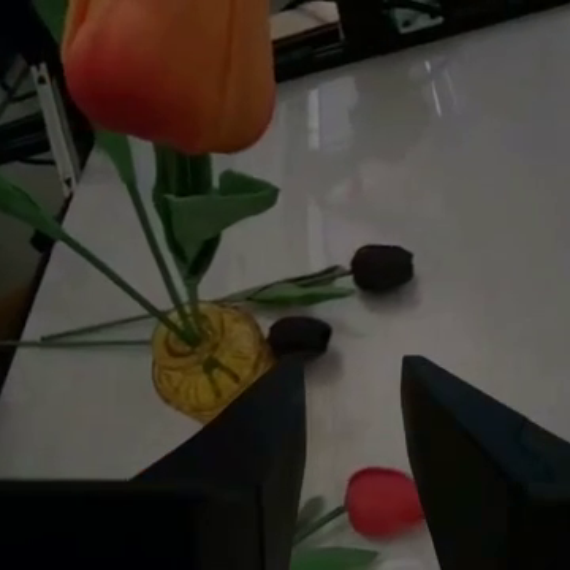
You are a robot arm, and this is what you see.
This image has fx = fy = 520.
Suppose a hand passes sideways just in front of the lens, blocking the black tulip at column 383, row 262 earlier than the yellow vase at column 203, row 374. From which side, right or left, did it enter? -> right
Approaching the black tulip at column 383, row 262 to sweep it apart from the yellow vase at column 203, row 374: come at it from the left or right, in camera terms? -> left
